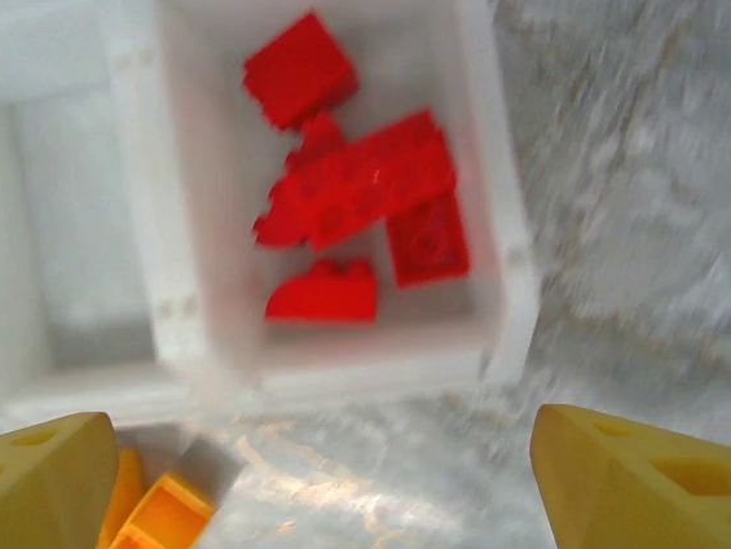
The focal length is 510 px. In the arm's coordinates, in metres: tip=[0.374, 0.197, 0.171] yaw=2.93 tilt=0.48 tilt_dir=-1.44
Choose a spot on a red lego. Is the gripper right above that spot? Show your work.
Red lego: at (300, 74)
Where the gripper would land: (374, 325)
Gap right in the picture ≈ -0.027 m
Gap up in the picture ≈ 0.107 m
Picture right, in the arm's axes = (cos(yaw), sin(yaw)) = (cos(2.93), sin(2.93)) = (-0.978, 0.210)
Picture up, in the arm's axes = (-sin(yaw), cos(yaw)) = (-0.210, -0.978)
Move = gap right × picture right + gap up × picture up = -0.027 × (-0.978, 0.210) + 0.107 × (-0.210, -0.978) = (0.004, -0.110) m
New position = tip + move = (0.374, 0.197) + (0.004, -0.110) = (0.378, 0.087) m
Distance to move = √(0.004² + (-0.110)²) = 0.110 m
Lined up (within 0.02 m)? 0.110 ≥ 0.02, so no
